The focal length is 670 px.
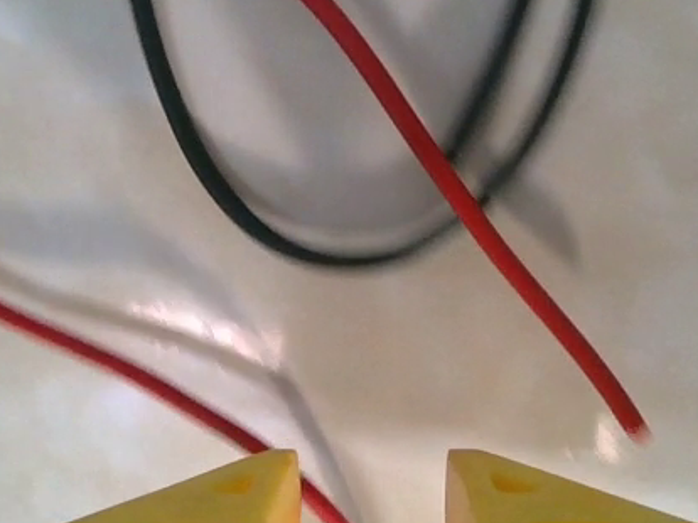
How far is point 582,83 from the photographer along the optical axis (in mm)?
90

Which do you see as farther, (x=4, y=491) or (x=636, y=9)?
(x=4, y=491)

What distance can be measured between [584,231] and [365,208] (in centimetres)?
3.3

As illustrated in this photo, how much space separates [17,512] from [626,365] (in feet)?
0.380

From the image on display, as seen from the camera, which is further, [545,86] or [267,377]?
[267,377]

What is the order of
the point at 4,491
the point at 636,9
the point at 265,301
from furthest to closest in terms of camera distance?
the point at 4,491 > the point at 265,301 > the point at 636,9

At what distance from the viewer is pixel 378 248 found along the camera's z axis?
102 millimetres

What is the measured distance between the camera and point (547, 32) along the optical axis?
0.291ft

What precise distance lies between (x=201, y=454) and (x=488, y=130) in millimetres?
75

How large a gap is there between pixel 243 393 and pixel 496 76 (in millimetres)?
66

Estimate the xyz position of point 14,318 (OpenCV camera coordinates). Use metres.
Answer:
(-0.059, 0.010, 0.119)

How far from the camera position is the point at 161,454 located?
0.398 ft

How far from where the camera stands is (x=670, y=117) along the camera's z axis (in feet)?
0.292

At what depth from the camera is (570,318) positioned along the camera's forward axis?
0.328ft

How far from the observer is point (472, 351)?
0.104 meters

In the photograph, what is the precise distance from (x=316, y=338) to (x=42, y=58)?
0.203 feet

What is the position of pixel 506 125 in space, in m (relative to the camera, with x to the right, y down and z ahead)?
(0.022, -0.019, 0.093)

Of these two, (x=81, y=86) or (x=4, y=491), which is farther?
(x=4, y=491)

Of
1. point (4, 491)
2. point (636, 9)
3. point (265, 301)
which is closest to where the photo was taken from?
point (636, 9)

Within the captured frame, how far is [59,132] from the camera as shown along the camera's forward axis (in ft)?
0.351

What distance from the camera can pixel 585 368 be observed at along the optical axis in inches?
3.97

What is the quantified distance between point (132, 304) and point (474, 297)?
0.187 feet

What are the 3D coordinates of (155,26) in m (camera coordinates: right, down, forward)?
(-0.029, -0.035, 0.097)
